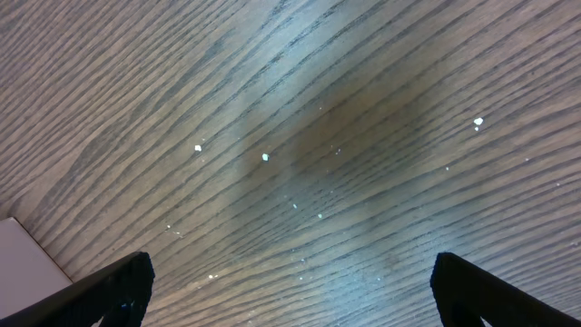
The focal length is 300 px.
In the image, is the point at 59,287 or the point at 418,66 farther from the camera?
the point at 59,287

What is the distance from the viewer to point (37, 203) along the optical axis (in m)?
0.212

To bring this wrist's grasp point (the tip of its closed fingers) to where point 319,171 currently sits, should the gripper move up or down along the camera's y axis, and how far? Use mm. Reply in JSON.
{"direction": "up", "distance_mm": 30}

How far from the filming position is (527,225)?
0.550ft

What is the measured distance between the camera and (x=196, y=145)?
0.182 metres

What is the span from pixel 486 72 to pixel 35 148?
281 millimetres

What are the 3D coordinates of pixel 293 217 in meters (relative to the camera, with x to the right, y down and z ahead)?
(0.004, 0.035, 0.187)

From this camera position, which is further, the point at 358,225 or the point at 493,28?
the point at 358,225

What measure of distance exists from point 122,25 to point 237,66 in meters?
0.072

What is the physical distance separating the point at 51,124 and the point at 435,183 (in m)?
0.245

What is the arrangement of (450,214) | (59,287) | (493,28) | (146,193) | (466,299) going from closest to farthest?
(466,299) < (493,28) < (450,214) < (146,193) < (59,287)

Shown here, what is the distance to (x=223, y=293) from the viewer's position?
0.212 m

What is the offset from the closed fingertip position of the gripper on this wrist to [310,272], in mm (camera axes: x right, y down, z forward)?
(15, 39, 102)

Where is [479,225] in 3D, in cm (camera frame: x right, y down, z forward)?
(11.3, 3.7, 17.2)

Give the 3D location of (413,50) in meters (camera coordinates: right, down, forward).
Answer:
(0.065, -0.058, 0.151)

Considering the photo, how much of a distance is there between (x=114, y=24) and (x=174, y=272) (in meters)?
0.166

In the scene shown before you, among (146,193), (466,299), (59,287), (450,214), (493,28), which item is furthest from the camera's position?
(59,287)

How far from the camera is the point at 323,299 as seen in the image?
0.201 m

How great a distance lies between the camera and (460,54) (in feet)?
0.488

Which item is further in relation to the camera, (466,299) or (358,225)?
(358,225)

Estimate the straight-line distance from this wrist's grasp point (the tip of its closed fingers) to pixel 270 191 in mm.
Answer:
91

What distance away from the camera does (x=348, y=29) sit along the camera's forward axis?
15.3 cm

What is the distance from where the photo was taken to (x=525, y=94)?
150mm

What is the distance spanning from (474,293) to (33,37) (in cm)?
25.2

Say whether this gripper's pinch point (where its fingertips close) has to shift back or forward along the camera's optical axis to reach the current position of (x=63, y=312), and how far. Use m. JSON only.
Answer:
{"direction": "back", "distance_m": 0.034}

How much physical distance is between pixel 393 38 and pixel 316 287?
160mm

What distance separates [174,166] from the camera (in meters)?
0.189
